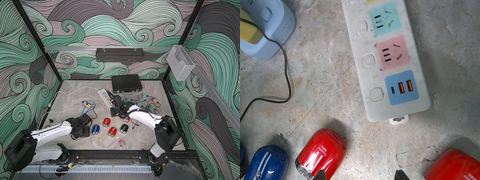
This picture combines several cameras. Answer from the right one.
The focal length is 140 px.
The gap between the jaw tips and the power strip at column 379, row 111 is about 8.8 centimetres.
